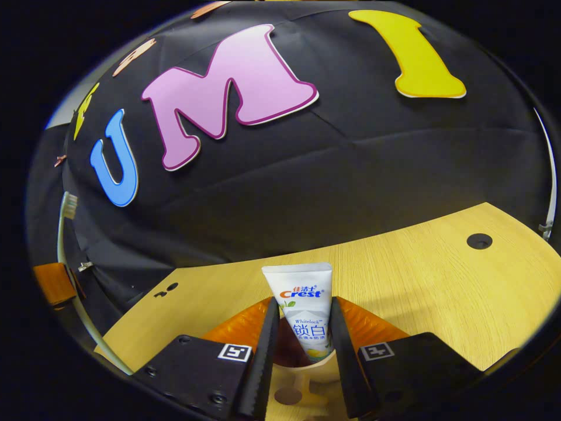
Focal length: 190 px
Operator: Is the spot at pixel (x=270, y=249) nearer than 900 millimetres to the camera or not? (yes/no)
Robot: yes
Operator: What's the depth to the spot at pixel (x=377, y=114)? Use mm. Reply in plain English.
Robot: 253 millimetres.
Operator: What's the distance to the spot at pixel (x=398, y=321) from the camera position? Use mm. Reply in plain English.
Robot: 160 millimetres from the camera.
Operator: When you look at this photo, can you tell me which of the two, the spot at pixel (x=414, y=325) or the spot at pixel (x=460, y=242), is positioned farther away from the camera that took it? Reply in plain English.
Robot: It would be the spot at pixel (x=460, y=242).
